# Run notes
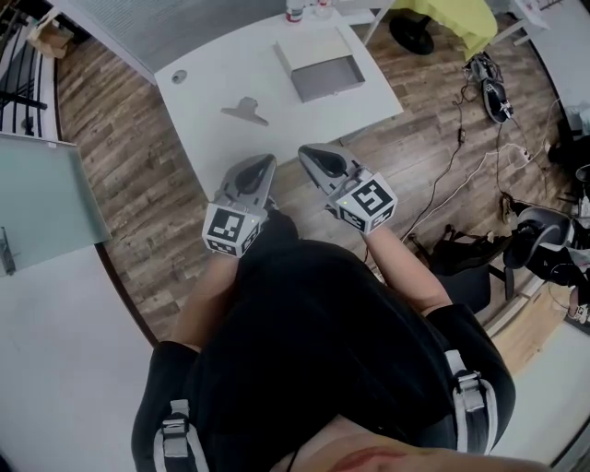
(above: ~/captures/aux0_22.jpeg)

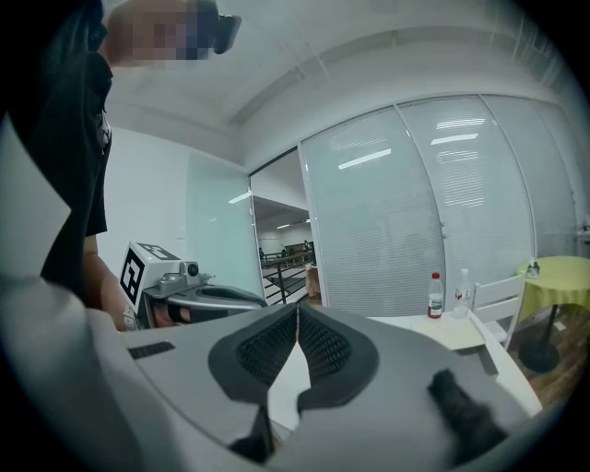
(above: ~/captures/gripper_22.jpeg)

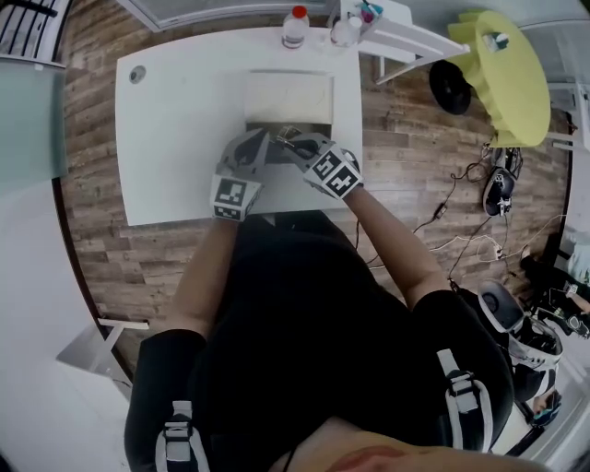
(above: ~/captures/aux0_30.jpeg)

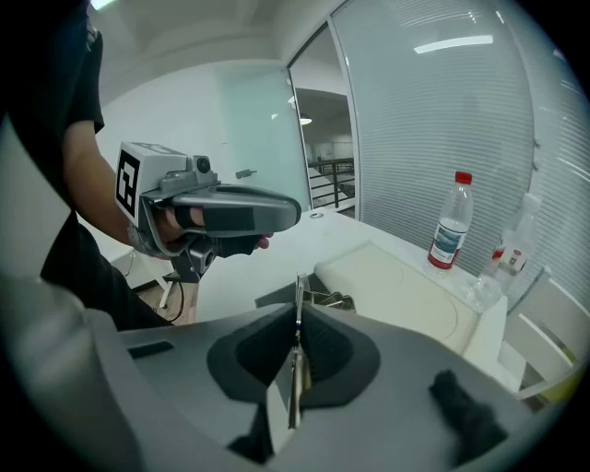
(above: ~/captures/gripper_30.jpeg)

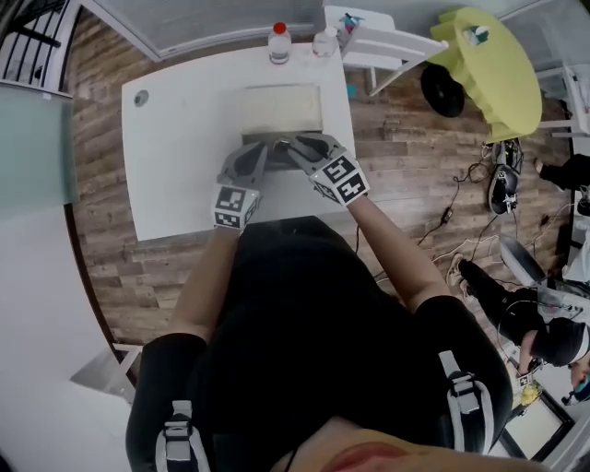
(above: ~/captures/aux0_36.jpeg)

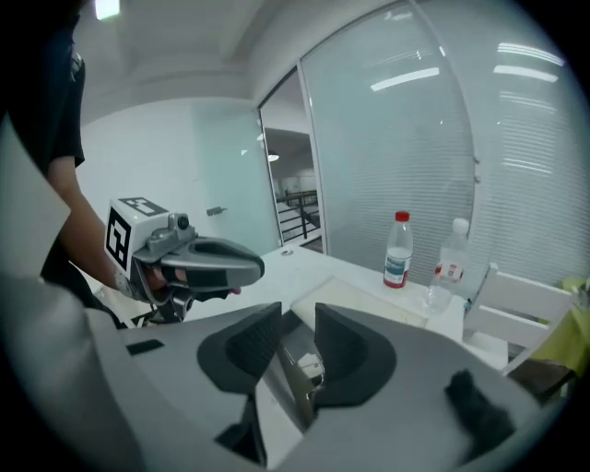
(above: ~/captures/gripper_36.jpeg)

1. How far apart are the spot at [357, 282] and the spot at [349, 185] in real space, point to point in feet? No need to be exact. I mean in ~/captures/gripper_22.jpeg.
Approximately 3ft.
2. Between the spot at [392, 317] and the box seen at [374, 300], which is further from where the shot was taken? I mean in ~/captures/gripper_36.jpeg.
The box seen at [374, 300] is deeper.
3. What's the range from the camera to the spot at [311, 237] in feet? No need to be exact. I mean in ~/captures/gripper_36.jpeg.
Looks like 10ft.
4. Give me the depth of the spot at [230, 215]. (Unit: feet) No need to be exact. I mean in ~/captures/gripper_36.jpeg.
It's about 5ft away.
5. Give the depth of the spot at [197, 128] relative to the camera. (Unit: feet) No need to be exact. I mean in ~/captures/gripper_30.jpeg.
The depth is 4ft.
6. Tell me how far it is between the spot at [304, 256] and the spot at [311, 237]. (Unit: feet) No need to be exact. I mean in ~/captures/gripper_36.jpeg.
The distance is about 7ft.
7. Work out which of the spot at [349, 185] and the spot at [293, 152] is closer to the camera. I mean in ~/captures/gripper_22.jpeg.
It looks like the spot at [349, 185] is nearer.
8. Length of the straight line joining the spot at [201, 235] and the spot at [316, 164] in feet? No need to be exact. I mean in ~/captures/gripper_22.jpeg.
Estimated: 5ft.
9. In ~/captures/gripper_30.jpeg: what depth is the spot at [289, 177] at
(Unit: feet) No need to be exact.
Close to 6ft.
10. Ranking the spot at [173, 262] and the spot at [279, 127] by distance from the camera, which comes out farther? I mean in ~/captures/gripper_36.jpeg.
The farther one is the spot at [279, 127].
